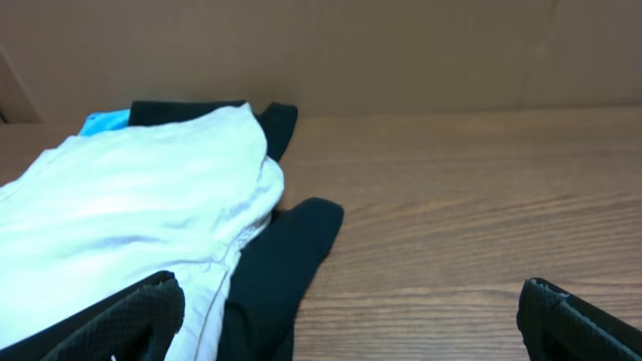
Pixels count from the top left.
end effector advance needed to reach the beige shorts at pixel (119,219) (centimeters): 17.0
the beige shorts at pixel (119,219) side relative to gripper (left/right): left
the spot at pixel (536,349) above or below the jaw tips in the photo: below
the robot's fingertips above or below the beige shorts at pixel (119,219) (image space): below
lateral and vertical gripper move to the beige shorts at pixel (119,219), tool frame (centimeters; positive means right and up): -19.0, -9.6
